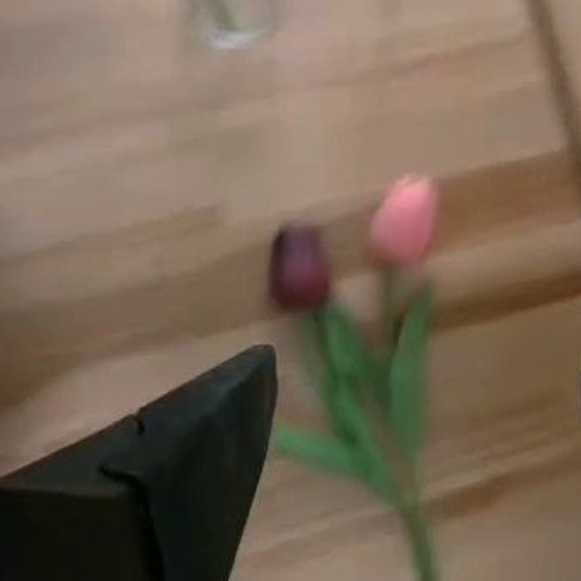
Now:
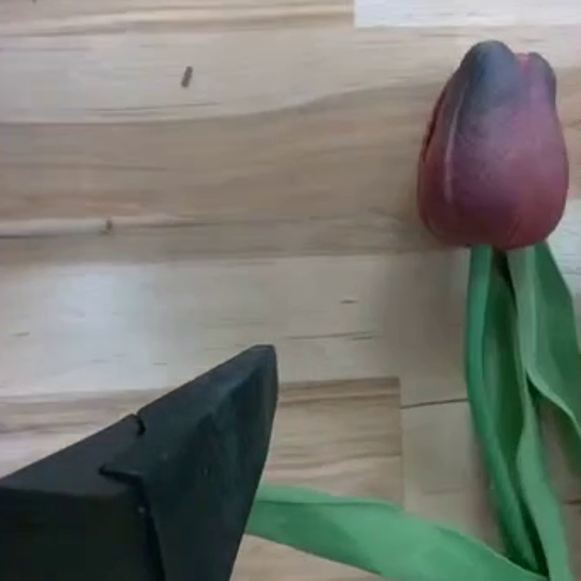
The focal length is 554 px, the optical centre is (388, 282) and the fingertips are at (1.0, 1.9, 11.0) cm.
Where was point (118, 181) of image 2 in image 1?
[134, 315]
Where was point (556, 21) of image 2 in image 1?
[315, 203]
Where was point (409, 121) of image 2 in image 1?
[259, 261]
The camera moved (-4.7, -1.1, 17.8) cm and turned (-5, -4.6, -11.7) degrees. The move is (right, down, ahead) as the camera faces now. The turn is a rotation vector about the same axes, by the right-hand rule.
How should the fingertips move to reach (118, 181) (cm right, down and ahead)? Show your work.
In image 1: (134, 315)
Lens distortion: small
With the camera's turn undone = (134, 315) rotated by (5, 4.6, 11.7) degrees = (189, 220)
Parallax in x = 189 − 118 = 71 px
Pixels from centre = 189 − 388 = -199 px
Depth = (focal length × move right − pixels from centre × move ahead) ÷ parallax = (554 × (-4.7) − (-199) × 17.8) ÷ 71 = (-2603.8 − (-3542.2)) ÷ 71 = 938.4 ÷ 71 = 13.2 cm
Right of the camera = (x − centre x) × depth ÷ focal length = (118 − 388) × 13.2 ÷ 554 = -6.4 cm
Down from the camera = (y − centre y) × depth ÷ focal length = (181 − 282) × 13.2 ÷ 554 = -2.4 cm
Offset = (right, down, depth) − fingertips = (-6.4, -2.4, 13.2) − (1.0, 1.9, 11.0) = (-7.4, -4.3, 2.2) cm
Would the fingertips close on that exact spot? no
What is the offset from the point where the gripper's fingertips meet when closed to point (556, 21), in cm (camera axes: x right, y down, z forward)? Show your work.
In image 1: (315, 203)
Lens distortion: small
With the camera's turn undone = (315, 203) rotated by (5, 4.6, 11.7) degrees = (381, 145)
Parallax in x = 381 − 556 = -175 px
Pixels from centre = 381 − 388 = -7 px
Depth = (focal length × move right − pixels from centre × move ahead) ÷ parallax = (554 × (-4.7) − (-7) × 17.8) ÷ (-175) = (-2603.8 − (-124.6)) ÷ (-175) = -2479.2 ÷ (-175) = 14.2 cm
Right of the camera = (x − centre x) × depth ÷ focal length = (556 − 388) × 14.2 ÷ 554 = 4.3 cm
Down from the camera = (y − centre y) × depth ÷ focal length = (21 − 282) × 14.2 ÷ 554 = -6.7 cm
Offset = (right, down, depth) − fingertips = (4.3, -6.7, 14.2) − (1.0, 1.9, 11.0) = (3.3, -8.6, 3.2) cm
Would the fingertips close on that exact spot? no
